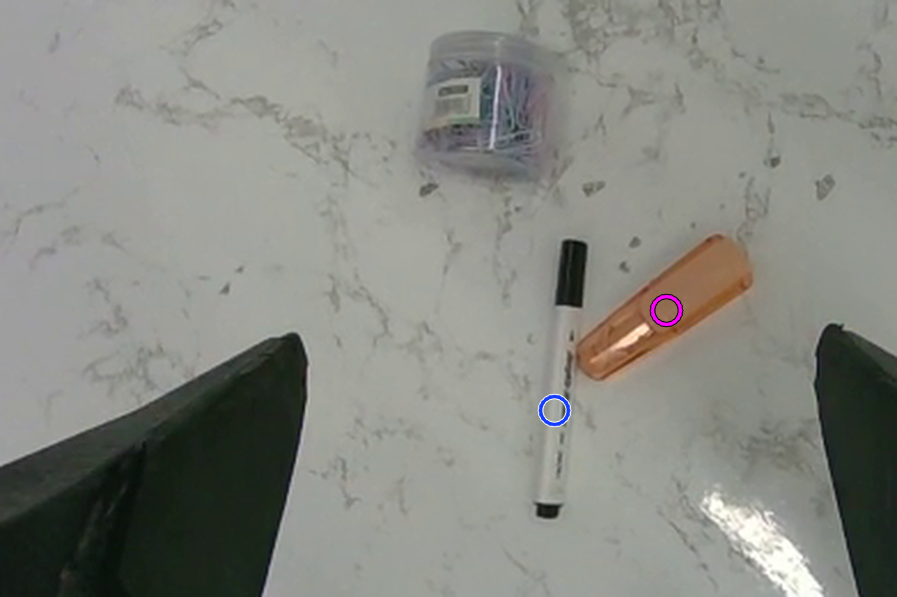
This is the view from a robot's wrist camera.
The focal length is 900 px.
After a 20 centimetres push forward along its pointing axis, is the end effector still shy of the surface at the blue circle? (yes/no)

No

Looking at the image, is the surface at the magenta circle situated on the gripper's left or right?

Right

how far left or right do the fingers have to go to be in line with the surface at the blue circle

Left 0.3 centimetres

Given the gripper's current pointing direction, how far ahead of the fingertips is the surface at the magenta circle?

Around 14.0 centimetres

